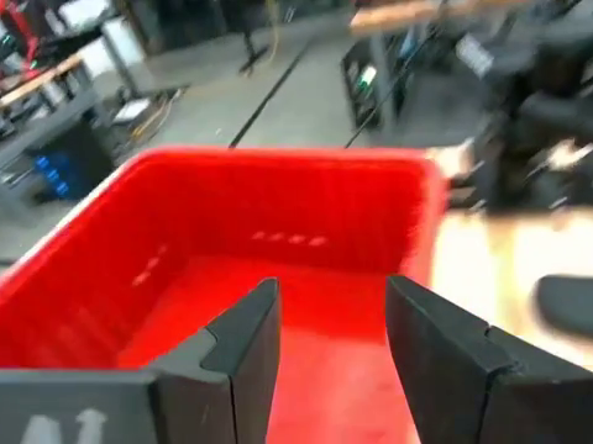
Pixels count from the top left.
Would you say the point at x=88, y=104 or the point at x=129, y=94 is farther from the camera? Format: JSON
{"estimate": "point at x=129, y=94"}

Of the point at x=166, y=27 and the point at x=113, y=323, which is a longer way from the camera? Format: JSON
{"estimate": "point at x=166, y=27"}

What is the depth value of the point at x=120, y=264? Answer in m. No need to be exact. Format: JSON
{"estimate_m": 0.6}

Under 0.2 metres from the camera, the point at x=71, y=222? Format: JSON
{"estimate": false}

